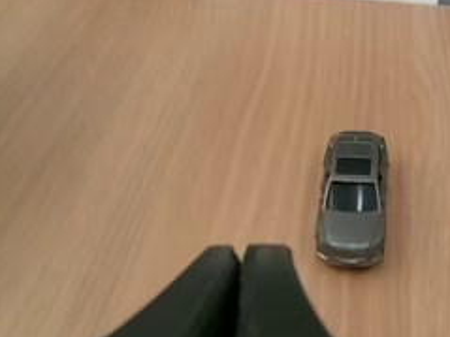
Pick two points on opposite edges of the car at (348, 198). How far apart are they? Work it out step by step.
Physical size ≈ 2.5 cm
Endpoints: (320, 196), (386, 201)
Size in pixels = √((386 − 320)² + (201 − 196)²) = 66 px
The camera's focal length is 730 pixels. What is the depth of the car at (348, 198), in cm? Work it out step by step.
Distance = focal length × physical size ÷ size in pixels = 730 × 2.5 ÷ 66 = 27.7 cm
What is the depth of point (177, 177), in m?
0.310
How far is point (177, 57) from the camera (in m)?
0.385
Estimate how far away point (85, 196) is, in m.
0.300
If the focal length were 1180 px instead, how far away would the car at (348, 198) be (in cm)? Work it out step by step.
Distance = focal length × physical size ÷ size in pixels = 1180 × 2.5 ÷ 66 = 44.7 cm
